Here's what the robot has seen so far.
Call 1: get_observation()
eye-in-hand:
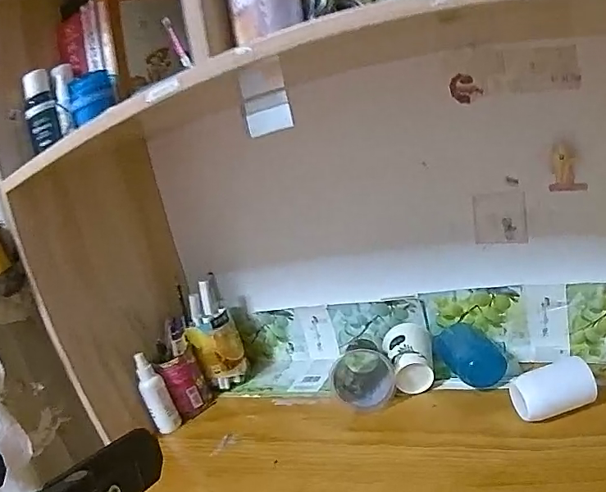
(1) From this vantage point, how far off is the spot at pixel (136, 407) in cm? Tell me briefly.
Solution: Roughly 75.5 centimetres from the viewpoint.
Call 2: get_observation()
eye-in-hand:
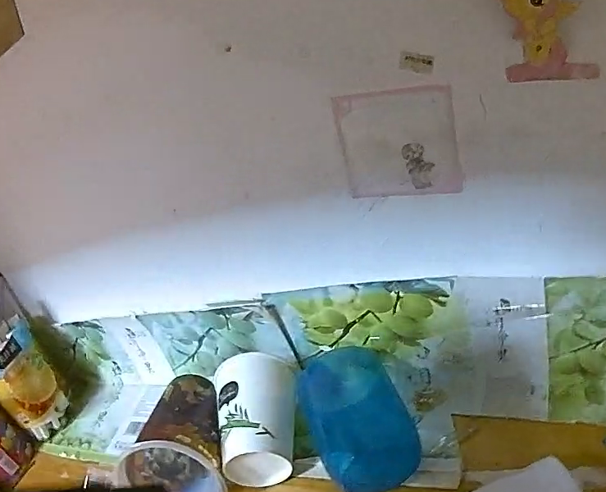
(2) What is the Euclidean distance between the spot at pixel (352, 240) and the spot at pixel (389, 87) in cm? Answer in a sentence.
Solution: It comes to 11.1 centimetres.
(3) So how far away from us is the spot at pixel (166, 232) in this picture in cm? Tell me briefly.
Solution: Looks like 40.5 centimetres.
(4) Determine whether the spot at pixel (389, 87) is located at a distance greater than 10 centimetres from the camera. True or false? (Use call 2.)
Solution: True
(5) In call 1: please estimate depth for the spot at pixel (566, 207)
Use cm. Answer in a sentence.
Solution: The depth is 58.9 centimetres.
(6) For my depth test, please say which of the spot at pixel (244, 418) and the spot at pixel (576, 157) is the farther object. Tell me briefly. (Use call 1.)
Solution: The spot at pixel (244, 418), I'd say.
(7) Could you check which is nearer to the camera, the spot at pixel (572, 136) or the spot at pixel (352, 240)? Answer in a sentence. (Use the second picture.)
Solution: It looks like the spot at pixel (572, 136) is nearer.
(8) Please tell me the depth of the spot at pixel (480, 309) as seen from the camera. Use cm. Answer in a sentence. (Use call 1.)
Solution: It's 68.3 centimetres away.
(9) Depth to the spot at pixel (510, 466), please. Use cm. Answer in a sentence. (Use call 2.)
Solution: It's roughly 29.6 centimetres from the lens.
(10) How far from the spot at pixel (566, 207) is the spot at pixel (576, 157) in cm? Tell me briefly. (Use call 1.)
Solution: Around 7.0 centimetres.
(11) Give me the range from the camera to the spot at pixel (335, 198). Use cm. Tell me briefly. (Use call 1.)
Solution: Maybe 73.6 centimetres.
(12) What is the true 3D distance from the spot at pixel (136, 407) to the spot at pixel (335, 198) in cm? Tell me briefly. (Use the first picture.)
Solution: Around 44.1 centimetres, point to point.
